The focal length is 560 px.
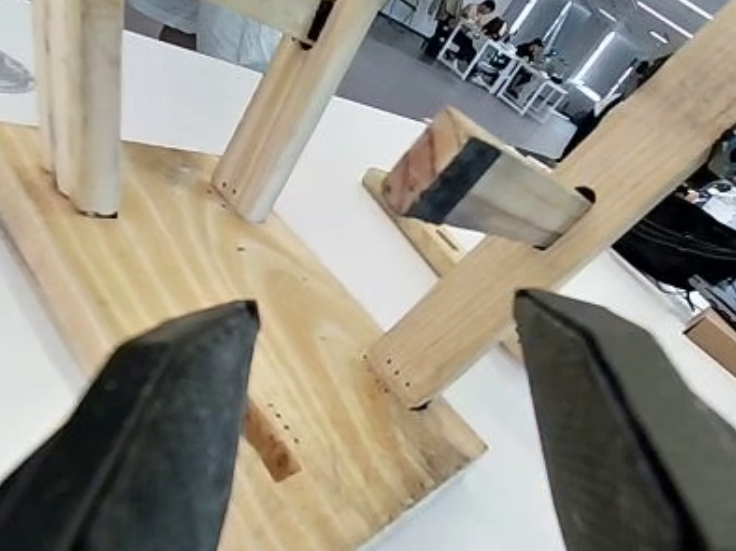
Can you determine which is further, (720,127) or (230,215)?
(230,215)

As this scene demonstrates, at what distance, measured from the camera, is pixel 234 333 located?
0.295 feet

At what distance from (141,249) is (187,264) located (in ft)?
0.070

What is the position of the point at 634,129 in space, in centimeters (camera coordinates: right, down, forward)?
(10.7, -5.9, 23.4)

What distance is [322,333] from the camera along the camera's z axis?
0.272 m

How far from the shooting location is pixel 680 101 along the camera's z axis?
8.94 inches

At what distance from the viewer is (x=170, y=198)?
0.281 meters

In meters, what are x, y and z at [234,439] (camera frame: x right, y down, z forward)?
(-0.022, 0.027, 0.091)

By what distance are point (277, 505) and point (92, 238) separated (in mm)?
129

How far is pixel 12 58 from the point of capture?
35.5 centimetres

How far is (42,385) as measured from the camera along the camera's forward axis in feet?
0.665

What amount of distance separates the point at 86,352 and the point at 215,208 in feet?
0.390

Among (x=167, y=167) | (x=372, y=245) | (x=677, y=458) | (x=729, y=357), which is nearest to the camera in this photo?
(x=677, y=458)

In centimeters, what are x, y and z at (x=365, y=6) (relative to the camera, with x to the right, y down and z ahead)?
(-0.1, -12.7, 27.1)

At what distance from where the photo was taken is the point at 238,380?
0.092 m

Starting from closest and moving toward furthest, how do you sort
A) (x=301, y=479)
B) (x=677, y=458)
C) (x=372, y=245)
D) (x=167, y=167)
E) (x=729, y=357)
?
(x=677, y=458) → (x=301, y=479) → (x=167, y=167) → (x=372, y=245) → (x=729, y=357)

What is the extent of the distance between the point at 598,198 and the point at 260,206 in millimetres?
170

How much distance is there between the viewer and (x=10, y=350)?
0.677 ft

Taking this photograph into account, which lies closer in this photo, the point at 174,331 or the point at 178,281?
the point at 174,331

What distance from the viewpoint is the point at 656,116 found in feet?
0.756

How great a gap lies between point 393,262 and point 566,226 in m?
0.225

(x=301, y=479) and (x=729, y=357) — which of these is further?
(x=729, y=357)

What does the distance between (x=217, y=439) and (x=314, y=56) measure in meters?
0.237
